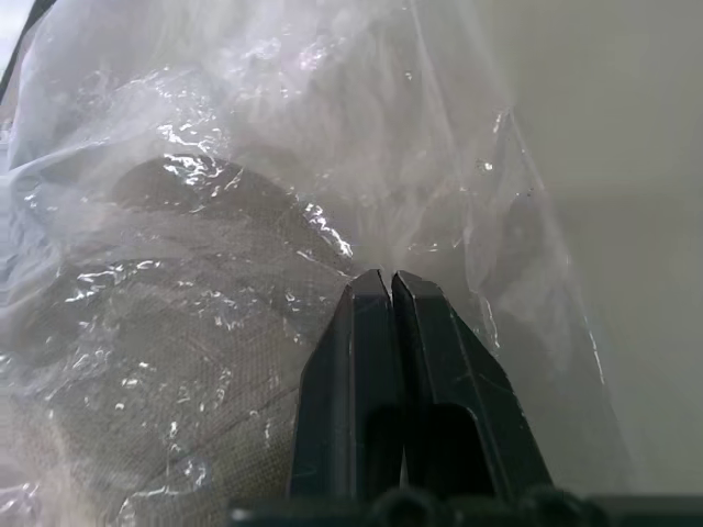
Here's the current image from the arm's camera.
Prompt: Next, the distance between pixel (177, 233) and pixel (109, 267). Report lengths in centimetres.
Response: Roughly 1.7 centimetres in a straight line.

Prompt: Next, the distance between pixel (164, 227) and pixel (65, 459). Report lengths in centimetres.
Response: Roughly 5.4 centimetres in a straight line.

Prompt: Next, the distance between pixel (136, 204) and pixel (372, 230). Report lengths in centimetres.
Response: Roughly 6.3 centimetres in a straight line.

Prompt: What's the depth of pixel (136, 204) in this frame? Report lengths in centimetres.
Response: Maybe 11.5 centimetres.

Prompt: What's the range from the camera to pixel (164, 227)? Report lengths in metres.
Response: Approximately 0.108 metres.

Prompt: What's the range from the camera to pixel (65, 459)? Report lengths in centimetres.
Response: About 8.2 centimetres from the camera.

